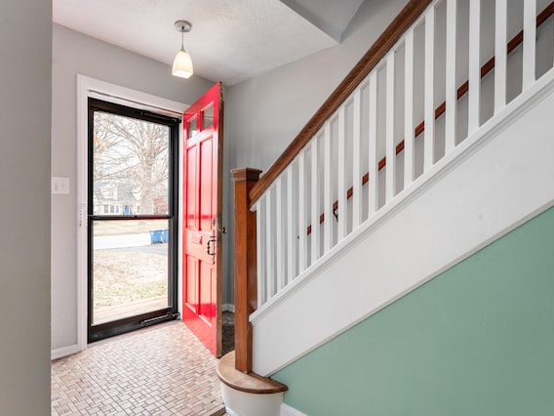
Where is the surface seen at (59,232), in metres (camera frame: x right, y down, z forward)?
(-1.63, 0.19, 2.27)

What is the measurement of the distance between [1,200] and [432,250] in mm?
1321

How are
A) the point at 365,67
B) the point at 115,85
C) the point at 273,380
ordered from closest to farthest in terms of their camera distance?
1. the point at 365,67
2. the point at 273,380
3. the point at 115,85

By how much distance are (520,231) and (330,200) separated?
2.35ft

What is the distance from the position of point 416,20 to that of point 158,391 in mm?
2346

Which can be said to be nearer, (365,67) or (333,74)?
(365,67)

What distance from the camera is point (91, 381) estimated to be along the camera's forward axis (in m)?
1.97

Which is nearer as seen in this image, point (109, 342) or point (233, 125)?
point (109, 342)

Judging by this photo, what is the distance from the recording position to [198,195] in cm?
267

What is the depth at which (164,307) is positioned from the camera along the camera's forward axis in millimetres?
3105

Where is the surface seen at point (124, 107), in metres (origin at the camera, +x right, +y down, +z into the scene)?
(-1.38, -0.90, 2.75)

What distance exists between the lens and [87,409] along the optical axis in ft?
5.58

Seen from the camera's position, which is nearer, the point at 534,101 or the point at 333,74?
the point at 534,101

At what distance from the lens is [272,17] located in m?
2.11

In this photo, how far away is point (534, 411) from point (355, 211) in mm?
882

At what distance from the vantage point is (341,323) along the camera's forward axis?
1.41 metres

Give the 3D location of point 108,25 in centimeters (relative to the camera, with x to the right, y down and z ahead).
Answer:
(-123, -132, 221)

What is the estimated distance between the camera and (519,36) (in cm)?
151

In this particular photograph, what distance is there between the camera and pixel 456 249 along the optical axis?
1.15 m

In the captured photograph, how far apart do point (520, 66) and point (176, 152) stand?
9.03 ft

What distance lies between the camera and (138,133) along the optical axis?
2.93 meters

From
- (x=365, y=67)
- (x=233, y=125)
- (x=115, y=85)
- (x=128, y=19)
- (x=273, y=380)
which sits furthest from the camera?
(x=233, y=125)

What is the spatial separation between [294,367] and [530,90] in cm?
151
